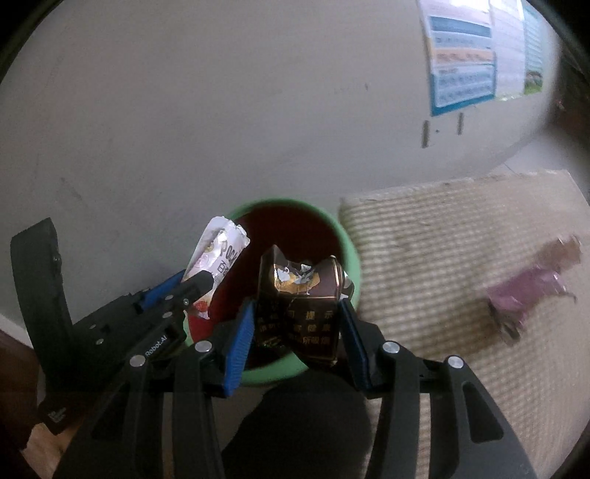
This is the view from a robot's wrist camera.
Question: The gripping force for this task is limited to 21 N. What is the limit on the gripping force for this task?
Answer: 21 N

Question: For this image, determine the depth of pixel (340,328).
Answer: Depth: 10.2 cm.

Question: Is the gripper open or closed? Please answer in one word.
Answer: Open

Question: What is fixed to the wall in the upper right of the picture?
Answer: Printed paper sheets

Question: Estimate how far from the lens the point near (299,299) is.
Answer: It's about 10.5 cm away.

Question: In this photo, does pixel (240,92) lie less than 50 cm from the point the shot was taken from? Answer yes or no.
Answer: Yes

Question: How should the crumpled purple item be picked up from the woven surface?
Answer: It should be pinched gently by a raised fold and lifted straight up.

